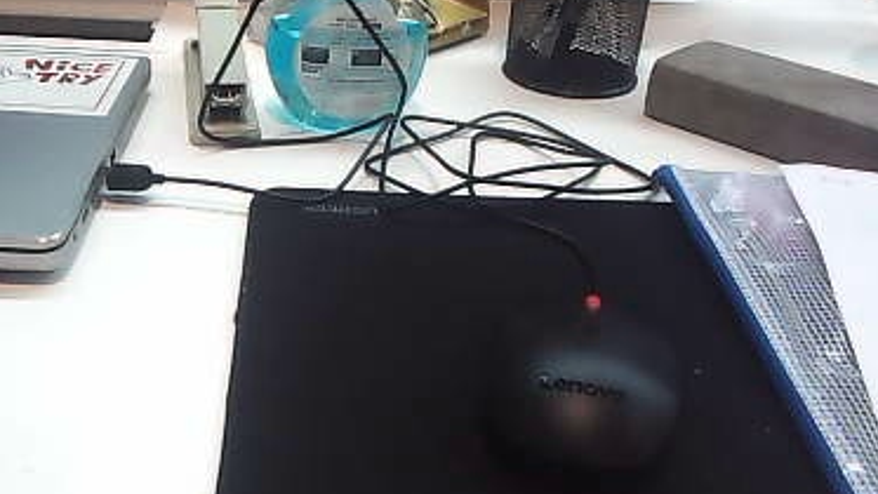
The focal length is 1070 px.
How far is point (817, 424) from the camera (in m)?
0.349
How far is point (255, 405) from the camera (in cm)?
36.9
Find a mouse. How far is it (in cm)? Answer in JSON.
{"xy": [584, 382], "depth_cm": 33.4}
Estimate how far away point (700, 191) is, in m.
0.487
